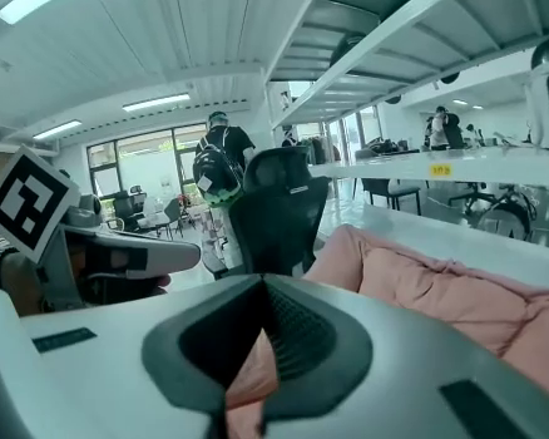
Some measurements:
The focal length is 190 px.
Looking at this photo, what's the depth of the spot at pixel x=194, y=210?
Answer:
That's 401.8 centimeters.
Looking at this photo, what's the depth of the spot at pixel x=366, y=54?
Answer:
That's 42.6 centimeters.
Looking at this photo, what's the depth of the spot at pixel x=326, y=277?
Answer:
That's 51.3 centimeters.
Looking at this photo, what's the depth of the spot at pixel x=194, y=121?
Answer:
That's 357.2 centimeters.
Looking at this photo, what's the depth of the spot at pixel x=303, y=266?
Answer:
That's 88.1 centimeters.
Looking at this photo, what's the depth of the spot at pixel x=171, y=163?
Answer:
That's 377.8 centimeters.
